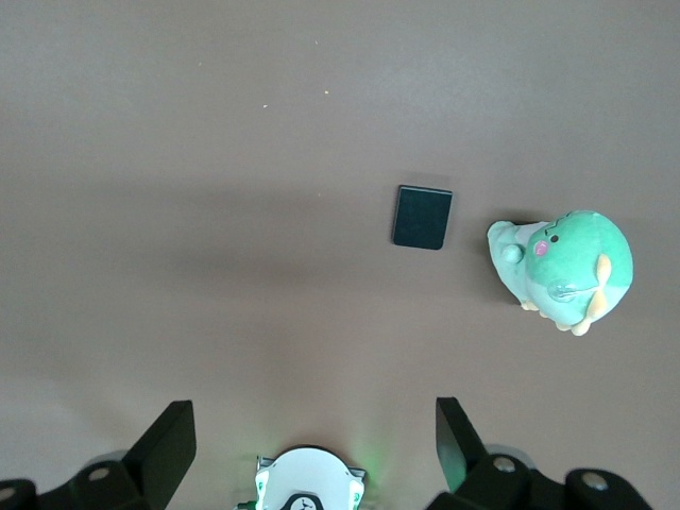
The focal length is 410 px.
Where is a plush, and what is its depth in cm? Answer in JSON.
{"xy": [562, 268], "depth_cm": 41.8}
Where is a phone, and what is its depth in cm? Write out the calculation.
Pixel: (422, 217)
Opposite edges: (417, 248), (425, 187)
Span in pixels = √((425 − 417)² + (248 − 187)²) = 62 px
Actual span ≈ 8.6 cm
Distance = focal length × actual span ÷ span in pixels = 410 × 8.6 ÷ 62 = 56.9 cm
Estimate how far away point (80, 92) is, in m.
0.549
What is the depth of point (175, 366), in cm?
66.5
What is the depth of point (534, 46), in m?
0.508
